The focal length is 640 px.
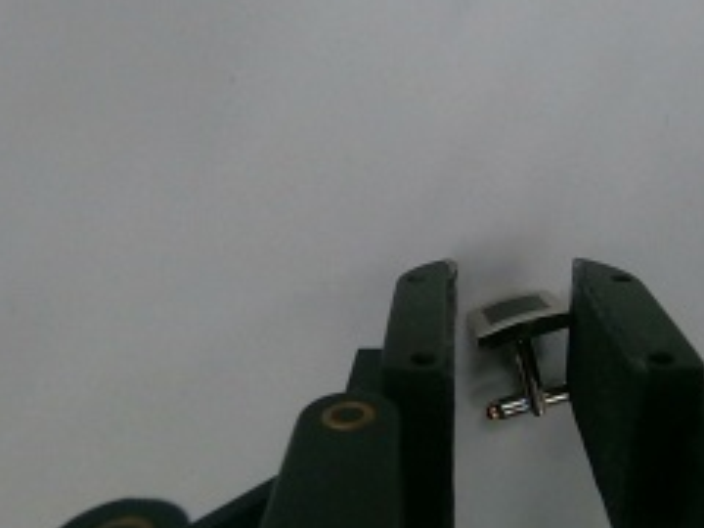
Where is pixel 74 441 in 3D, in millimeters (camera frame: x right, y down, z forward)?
(-49, 32, 122)

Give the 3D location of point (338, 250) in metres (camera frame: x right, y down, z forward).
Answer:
(-0.002, -0.002, 0.119)

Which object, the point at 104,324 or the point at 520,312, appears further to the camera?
the point at 104,324

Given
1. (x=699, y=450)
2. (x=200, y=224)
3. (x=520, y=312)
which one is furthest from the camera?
(x=200, y=224)

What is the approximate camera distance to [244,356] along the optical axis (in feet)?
0.392

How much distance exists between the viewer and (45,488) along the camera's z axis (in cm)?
12.2

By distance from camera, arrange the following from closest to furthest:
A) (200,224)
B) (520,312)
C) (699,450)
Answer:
(699,450) → (520,312) → (200,224)

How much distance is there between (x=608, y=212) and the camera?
0.113 meters

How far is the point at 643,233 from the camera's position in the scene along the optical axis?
0.112m

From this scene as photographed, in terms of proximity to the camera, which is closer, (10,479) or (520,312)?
(520,312)

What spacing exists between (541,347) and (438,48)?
0.193 feet

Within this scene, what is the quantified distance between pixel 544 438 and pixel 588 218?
0.042 metres

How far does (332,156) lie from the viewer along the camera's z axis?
12.0 cm

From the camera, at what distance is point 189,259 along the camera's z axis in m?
0.122

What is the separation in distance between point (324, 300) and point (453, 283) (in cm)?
2.7

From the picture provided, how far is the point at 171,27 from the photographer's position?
124 mm

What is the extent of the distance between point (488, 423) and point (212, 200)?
0.065 m

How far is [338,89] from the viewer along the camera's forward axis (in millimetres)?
120

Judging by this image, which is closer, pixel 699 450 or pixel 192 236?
pixel 699 450

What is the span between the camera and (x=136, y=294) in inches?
4.82

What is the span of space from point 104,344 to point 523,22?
0.098 meters

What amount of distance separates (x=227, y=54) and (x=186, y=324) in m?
0.050

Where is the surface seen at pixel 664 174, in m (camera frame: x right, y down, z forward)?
(0.059, -0.017, 0.113)
